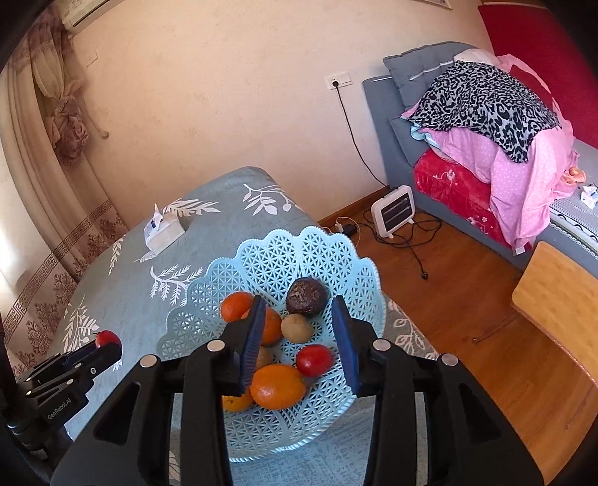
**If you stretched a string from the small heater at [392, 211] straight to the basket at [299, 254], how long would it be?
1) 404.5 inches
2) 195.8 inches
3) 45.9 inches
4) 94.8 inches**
3)

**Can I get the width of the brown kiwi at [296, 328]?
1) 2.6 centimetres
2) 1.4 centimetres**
1)

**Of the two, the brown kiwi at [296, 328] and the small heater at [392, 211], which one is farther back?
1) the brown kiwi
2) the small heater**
2)

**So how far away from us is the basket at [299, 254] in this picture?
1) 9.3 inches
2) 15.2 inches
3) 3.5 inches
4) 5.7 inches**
1)

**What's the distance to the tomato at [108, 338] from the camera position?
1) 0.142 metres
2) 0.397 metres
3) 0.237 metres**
1)

